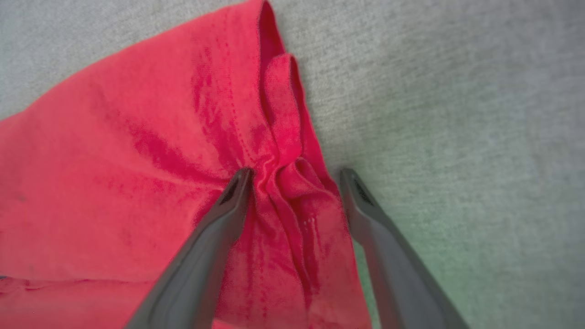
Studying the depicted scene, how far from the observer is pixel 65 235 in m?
0.15

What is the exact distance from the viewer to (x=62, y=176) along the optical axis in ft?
0.49

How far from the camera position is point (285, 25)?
10.6 centimetres

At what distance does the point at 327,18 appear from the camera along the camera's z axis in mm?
99

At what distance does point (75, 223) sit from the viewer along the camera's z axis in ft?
0.50

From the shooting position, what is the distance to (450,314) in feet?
0.17

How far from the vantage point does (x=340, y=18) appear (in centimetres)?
9.7
